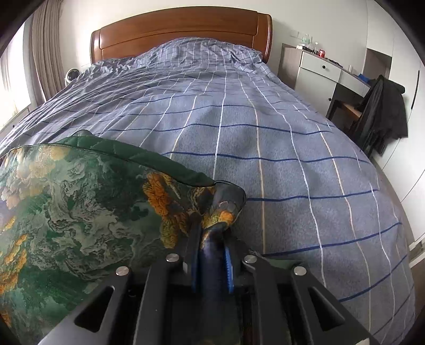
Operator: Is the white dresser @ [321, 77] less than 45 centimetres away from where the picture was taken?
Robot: no
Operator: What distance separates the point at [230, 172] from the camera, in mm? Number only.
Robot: 155
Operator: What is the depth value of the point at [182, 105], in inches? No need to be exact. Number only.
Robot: 10
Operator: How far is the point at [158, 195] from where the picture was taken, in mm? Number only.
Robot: 103
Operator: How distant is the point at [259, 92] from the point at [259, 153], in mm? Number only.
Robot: 274
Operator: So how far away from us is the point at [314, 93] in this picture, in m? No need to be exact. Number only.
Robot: 1.02
